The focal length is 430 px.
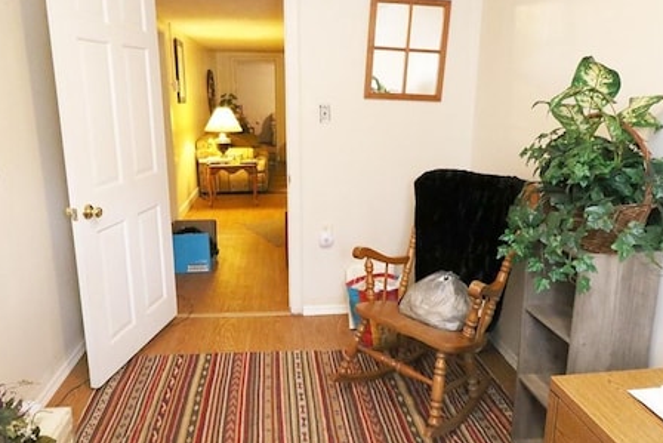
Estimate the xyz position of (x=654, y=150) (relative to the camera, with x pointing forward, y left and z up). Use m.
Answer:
(1.43, -0.99, 0.23)

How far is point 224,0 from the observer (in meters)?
3.17

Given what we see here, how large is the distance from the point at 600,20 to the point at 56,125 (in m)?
2.29

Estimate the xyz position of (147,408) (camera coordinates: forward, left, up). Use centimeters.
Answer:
(189, 81, -80)

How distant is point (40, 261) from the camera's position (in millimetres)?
1812

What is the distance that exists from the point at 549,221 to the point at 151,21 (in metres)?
2.03

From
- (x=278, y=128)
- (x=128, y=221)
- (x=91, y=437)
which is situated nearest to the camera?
(x=91, y=437)

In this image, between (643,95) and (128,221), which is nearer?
(643,95)

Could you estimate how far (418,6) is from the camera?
2.31 metres

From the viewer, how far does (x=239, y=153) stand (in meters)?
5.40

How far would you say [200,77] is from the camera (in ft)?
19.2

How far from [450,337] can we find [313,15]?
5.60ft

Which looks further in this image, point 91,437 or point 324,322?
point 324,322

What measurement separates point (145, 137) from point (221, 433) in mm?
1424

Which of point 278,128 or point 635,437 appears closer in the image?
point 635,437

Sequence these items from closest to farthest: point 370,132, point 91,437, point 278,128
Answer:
point 91,437 → point 370,132 → point 278,128

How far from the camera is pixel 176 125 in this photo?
14.3ft

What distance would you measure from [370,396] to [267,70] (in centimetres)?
632

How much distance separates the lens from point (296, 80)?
233 cm

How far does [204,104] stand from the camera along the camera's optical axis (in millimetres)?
6145

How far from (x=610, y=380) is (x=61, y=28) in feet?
6.78

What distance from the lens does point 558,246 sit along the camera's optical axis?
1.28 meters

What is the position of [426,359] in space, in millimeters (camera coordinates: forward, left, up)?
(2299, -463, -678)
